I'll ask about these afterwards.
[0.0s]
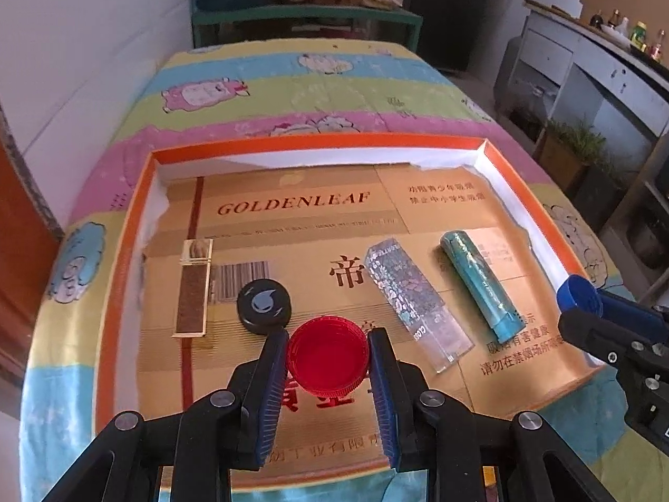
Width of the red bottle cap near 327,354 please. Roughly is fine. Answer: 0.03 m
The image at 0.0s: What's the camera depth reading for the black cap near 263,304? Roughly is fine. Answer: 0.17 m
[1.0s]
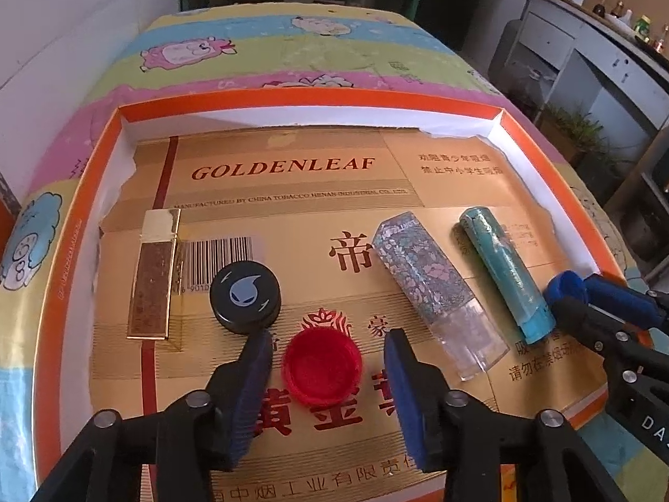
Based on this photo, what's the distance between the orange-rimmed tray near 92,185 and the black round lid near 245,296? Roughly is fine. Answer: 0.11 m
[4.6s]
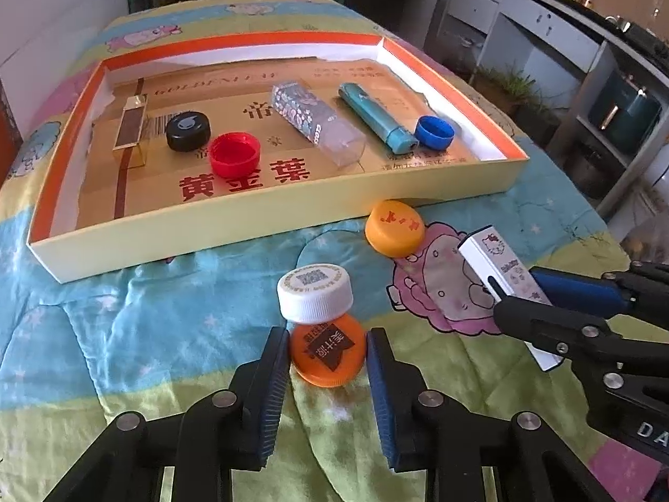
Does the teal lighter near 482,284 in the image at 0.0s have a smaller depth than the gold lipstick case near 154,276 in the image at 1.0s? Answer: No
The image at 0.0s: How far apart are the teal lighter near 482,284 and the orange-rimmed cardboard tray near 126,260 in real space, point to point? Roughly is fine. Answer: 0.22 m
